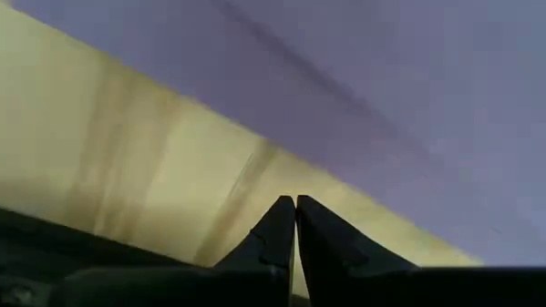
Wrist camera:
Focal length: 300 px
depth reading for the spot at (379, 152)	0.117 m
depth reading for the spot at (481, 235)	0.147 m
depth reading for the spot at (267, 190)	0.124 m
